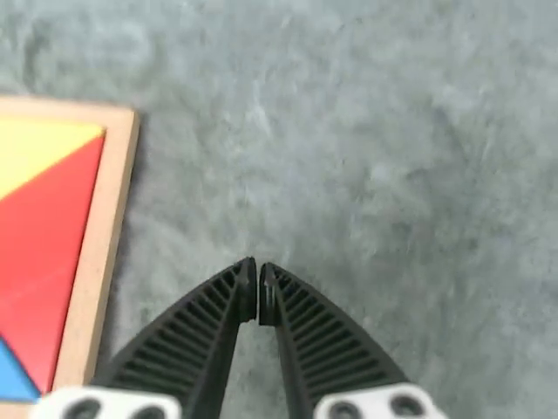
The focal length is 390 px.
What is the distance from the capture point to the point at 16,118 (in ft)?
0.506

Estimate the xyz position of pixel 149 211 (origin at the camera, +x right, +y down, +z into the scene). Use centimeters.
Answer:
(-4.9, 0.3, 15.6)

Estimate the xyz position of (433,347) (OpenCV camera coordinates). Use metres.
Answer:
(0.059, 0.053, 0.147)

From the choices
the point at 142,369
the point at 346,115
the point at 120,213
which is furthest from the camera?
the point at 346,115

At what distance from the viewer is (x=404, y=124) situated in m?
0.173

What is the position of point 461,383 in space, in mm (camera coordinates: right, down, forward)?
(68, 65, 144)

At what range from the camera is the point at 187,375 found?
82 millimetres

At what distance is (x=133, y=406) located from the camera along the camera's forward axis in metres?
0.072

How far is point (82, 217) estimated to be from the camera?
14.5cm

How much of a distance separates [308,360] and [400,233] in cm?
8.7

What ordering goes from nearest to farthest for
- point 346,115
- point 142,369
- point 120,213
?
point 142,369 < point 120,213 < point 346,115

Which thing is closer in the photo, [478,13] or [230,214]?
[230,214]

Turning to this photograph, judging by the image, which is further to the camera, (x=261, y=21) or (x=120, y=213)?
(x=261, y=21)

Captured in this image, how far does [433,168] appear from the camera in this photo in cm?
16.8

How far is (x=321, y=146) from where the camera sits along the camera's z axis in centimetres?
16.8

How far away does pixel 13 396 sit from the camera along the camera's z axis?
127 mm

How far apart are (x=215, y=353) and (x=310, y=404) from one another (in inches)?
0.98

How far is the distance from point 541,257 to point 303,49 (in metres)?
0.133

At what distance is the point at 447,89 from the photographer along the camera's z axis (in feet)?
0.587

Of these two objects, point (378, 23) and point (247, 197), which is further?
point (378, 23)

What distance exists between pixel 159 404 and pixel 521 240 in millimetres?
151

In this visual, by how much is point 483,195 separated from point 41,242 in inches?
6.78
